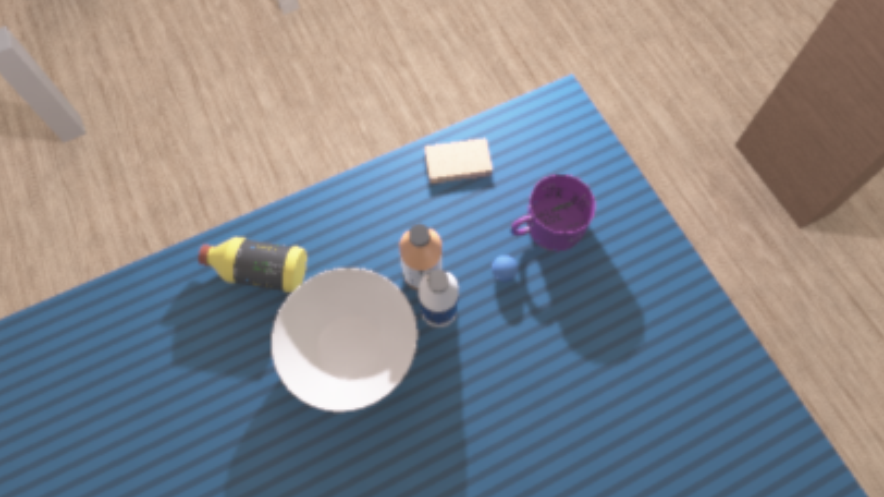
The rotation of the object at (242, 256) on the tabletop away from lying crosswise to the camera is 10°.
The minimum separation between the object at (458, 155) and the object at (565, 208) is 86 millimetres.
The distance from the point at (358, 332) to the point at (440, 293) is 169 millimetres.
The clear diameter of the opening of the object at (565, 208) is 97 millimetres.
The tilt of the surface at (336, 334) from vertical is 89°.
